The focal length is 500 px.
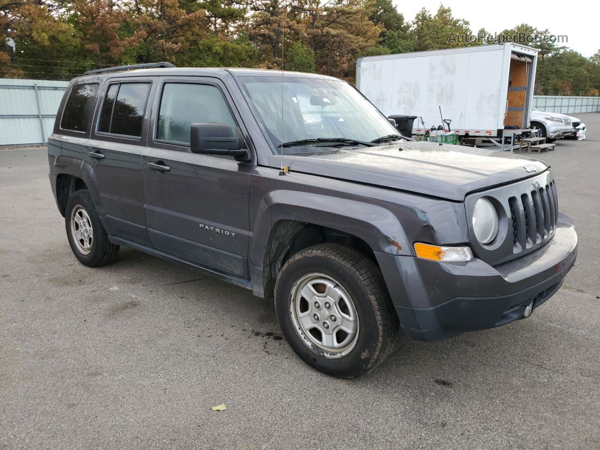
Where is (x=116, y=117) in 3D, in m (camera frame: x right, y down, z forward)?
(-1.69, -0.99, 4.64)

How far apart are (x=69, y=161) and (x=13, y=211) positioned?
386 cm

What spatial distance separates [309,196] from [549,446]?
186cm

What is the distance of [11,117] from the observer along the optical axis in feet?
66.2

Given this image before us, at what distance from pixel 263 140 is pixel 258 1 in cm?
2407

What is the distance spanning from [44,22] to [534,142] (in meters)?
25.2

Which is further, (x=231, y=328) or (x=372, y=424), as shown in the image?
(x=231, y=328)

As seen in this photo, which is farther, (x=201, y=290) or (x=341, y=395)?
(x=201, y=290)

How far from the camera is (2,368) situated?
3.38 m

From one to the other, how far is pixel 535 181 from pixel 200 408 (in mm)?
2506

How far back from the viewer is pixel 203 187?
377 centimetres

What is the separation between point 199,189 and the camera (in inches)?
150

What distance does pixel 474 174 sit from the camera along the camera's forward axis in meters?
2.95

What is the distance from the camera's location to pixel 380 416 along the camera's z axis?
2.85m

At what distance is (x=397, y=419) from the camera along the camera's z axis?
282 centimetres

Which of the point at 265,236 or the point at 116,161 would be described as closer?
the point at 265,236

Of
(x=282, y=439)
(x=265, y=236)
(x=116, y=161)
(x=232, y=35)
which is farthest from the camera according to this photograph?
(x=232, y=35)

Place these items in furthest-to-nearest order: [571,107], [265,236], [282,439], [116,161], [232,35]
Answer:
1. [571,107]
2. [232,35]
3. [116,161]
4. [265,236]
5. [282,439]

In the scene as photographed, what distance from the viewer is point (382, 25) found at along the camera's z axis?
181 feet

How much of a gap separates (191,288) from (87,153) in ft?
5.44

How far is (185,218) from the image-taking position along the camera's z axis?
3.97 m

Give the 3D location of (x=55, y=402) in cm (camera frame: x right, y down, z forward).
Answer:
(-145, 105, 299)

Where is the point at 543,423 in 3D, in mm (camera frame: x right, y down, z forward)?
(1333, 1082, 2754)
